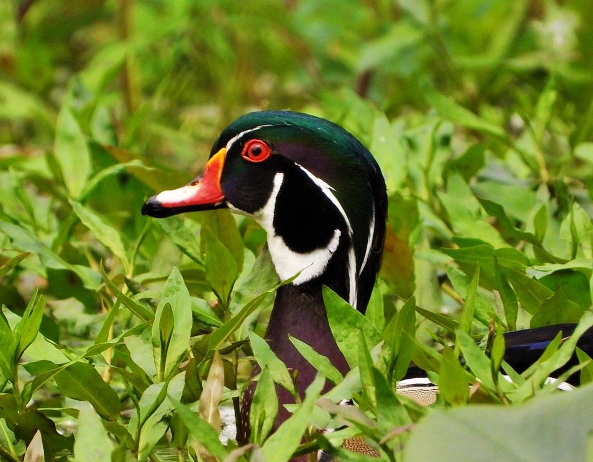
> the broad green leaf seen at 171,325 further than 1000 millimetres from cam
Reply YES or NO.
NO
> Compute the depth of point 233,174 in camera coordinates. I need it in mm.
The depth is 690 millimetres.
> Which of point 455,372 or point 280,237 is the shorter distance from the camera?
The nearer one is point 455,372.
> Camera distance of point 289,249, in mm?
683 millimetres or so.
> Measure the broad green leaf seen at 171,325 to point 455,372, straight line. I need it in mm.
Somewhere around 122 millimetres.
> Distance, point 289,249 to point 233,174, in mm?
Approximately 46 millimetres.
